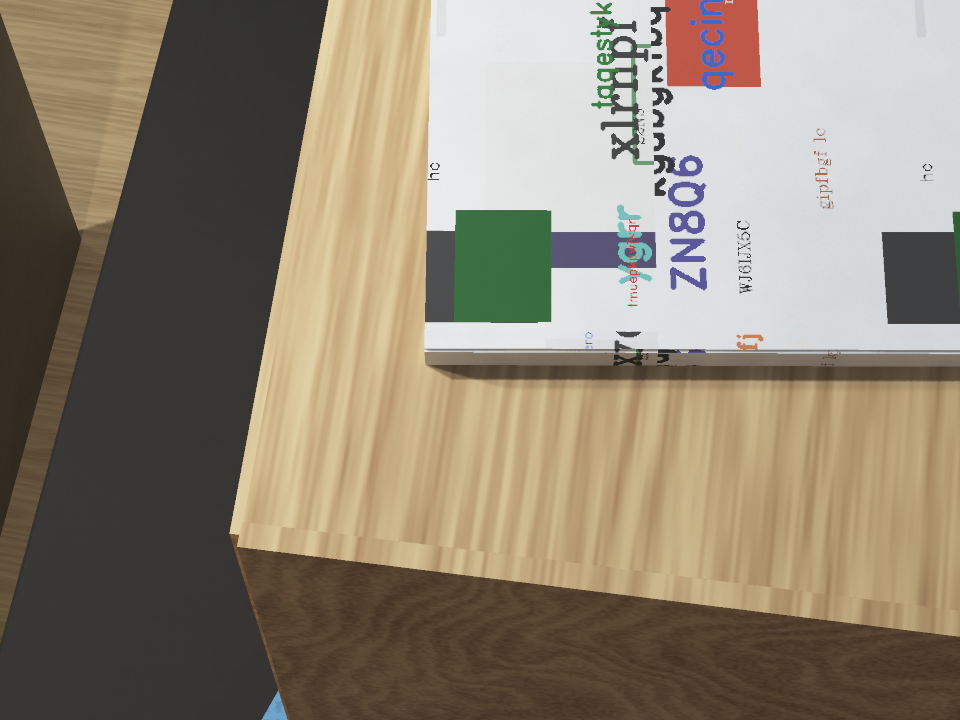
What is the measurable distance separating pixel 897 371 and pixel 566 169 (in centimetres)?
13.9

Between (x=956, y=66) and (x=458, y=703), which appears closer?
(x=956, y=66)

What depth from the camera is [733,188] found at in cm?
87.5

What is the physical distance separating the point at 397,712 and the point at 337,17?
289mm

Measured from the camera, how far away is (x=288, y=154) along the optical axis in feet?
4.374

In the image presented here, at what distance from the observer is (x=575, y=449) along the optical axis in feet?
2.782

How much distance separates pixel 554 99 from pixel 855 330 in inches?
5.52

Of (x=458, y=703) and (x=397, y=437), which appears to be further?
(x=458, y=703)

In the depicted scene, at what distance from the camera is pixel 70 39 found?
233.7 centimetres

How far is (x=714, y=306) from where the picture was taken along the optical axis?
856 mm

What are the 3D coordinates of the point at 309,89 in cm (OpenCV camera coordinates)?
(-9.5, -15.0, 135.0)

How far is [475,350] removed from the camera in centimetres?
85.1

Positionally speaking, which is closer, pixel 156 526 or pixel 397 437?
pixel 397 437

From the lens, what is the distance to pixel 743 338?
851 mm

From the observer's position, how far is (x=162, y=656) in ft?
3.998

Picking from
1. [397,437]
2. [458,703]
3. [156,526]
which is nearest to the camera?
[397,437]

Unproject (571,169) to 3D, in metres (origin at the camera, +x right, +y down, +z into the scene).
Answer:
(0.033, -0.069, 0.879)

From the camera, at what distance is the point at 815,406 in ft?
2.800

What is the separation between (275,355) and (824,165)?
0.210 meters

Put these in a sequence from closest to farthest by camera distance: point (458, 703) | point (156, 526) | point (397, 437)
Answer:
point (397, 437), point (458, 703), point (156, 526)

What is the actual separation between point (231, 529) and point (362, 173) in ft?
0.476

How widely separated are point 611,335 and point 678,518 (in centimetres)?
6.9

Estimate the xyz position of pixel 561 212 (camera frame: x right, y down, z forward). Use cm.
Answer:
(2.9, -5.3, 87.2)
